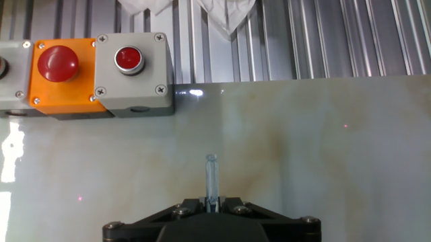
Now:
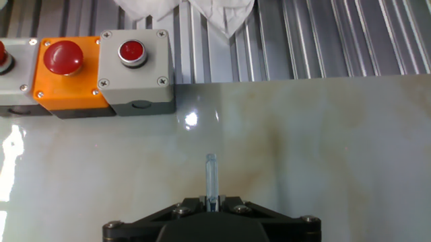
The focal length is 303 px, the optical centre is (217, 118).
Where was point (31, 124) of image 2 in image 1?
[30, 125]
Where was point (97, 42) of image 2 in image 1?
[93, 44]
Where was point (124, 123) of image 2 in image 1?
[123, 124]
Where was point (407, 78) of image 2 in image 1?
[412, 79]
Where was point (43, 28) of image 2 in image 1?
[37, 21]
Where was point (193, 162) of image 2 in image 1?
[193, 164]
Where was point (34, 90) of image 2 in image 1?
[30, 96]
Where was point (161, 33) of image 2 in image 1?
[158, 37]
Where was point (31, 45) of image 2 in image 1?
[25, 48]
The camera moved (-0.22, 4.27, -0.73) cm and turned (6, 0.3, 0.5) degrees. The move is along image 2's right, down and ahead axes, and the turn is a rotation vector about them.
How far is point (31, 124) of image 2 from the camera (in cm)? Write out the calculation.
Same point in image 1: (30, 125)
Lens distortion: small
With the camera's turn undone = (30, 125) rotated by (-6, -0.3, -0.5) degrees = (26, 159)
Disparity in y = 159 - 124 = 35 px
Pixels from centre = 159 - 118 = 41 px
Depth = (focal length * move down - pixels from centre * move ahead) / disparity = (303 * 4.27 - 41 * (-0.73)) / 35 = (1293.81 - (-29.93)) / 35 = 1323.74 / 35 = 37.8 cm
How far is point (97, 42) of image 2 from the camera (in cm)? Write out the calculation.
Same point in image 1: (93, 44)
Lens distortion: small
With the camera's turn undone = (93, 44) rotated by (-6, -0.3, -0.5) degrees = (93, 78)
Disparity in y = 78 - 42 = 36 px
Pixels from centre = 78 - 118 = -40 px
Depth = (focal length * move down - pixels from centre * move ahead) / disparity = (303 * 4.27 - (-40) * (-0.73)) / 36 = (1293.81 - 29.2) / 36 = 1264.61 / 36 = 35.1 cm
